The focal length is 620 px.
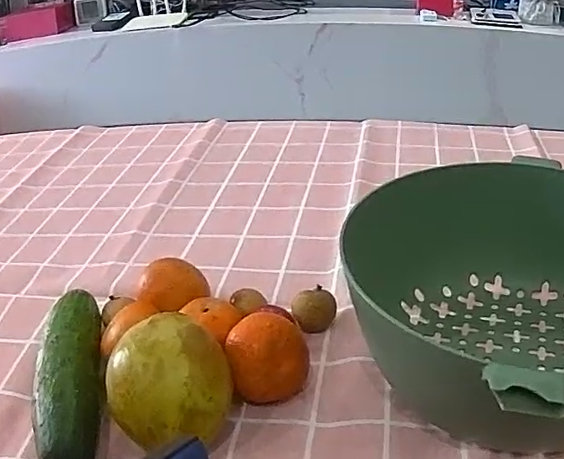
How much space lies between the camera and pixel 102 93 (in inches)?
77.04

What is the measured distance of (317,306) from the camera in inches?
14.38

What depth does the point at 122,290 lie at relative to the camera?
1.412 feet

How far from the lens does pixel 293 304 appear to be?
0.373m

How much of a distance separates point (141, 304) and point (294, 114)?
1580mm

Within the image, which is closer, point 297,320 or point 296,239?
point 297,320

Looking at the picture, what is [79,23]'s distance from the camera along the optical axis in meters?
2.100

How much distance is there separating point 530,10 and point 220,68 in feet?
3.102

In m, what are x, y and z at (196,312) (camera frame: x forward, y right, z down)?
(0.344, -0.048, 0.045)

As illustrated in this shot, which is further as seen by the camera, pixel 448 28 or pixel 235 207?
pixel 448 28

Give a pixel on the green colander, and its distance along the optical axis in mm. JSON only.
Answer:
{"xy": [530, 307], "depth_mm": 374}

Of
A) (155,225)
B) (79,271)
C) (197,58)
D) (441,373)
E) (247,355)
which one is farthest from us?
(197,58)

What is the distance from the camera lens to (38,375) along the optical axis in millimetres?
320

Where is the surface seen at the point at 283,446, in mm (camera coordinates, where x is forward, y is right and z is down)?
(297, -2, 106)

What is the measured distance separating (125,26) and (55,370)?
1.784 meters

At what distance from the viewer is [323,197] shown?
53.2 centimetres

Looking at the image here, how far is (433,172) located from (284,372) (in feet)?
0.499

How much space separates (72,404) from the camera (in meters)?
0.295
